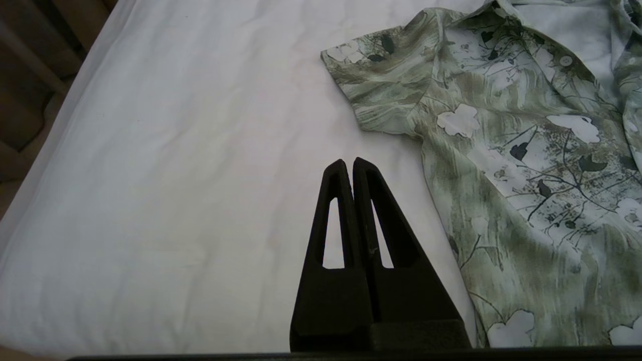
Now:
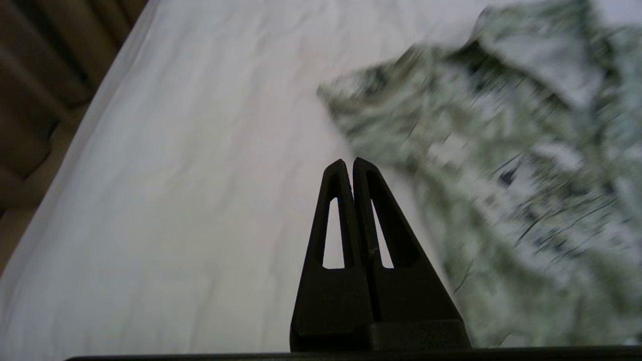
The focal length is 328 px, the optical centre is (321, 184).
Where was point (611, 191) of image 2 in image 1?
[631, 166]
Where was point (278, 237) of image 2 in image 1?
[277, 209]
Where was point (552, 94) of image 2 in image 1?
[571, 64]
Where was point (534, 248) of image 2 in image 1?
[547, 224]
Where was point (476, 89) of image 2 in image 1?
[490, 57]
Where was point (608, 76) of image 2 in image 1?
[631, 45]
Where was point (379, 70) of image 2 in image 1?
[386, 36]
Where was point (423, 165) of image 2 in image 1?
[431, 135]
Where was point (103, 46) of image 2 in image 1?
[96, 14]
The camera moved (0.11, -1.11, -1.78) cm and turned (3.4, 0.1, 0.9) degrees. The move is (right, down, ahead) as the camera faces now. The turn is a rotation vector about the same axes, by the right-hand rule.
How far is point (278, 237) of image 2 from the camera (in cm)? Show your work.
Same point in image 1: (277, 209)
Lens distortion: small
Corrected for the turn = (277, 209) rotated by (-3.4, -0.1, -0.9) degrees = (277, 229)
Disparity in y = 229 - 237 = -8 px, too small to triangulate
Depth by eye ≈ 32.8 cm
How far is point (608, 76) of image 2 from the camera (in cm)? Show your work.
Same point in image 1: (631, 45)
Lens distortion: small
Corrected for the turn = (631, 45) rotated by (-3.4, -0.1, -0.9) degrees = (621, 63)
Disparity in x = 621 - 608 = 13 px
Pixels from centre = 621 - 321 = 300 px
Depth = (focal length × move right - pixels from centre × move ahead) / disparity = (328 × 0.11 - 300 × (-1.78)) / 13 = (36.08 - (-534)) / 13 = 570.08 / 13 = 43.9 cm
